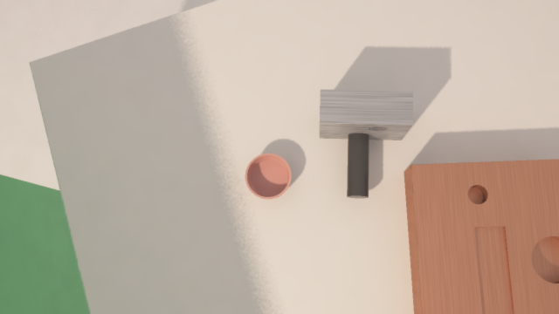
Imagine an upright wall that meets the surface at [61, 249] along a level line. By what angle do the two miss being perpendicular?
90°
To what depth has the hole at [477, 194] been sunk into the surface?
0.5 in
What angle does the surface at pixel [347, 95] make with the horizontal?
0°
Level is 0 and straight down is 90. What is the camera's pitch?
79°
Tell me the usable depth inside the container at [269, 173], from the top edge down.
0.6 in
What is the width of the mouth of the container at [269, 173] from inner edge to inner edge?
1.5 in
